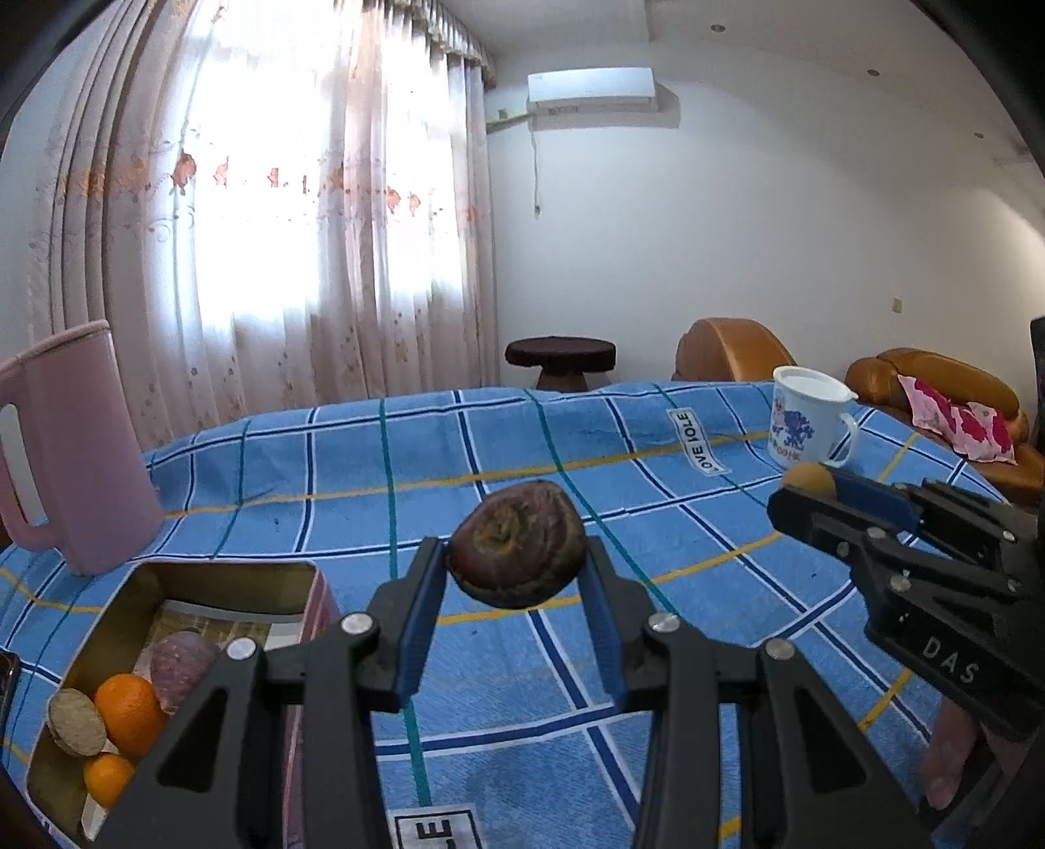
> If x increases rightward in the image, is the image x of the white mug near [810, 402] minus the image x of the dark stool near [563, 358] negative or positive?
positive
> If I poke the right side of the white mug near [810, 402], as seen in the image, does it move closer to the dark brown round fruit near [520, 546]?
yes
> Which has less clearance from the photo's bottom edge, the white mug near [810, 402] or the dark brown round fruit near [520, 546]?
the dark brown round fruit
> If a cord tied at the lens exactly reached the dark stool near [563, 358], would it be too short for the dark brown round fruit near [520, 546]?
no
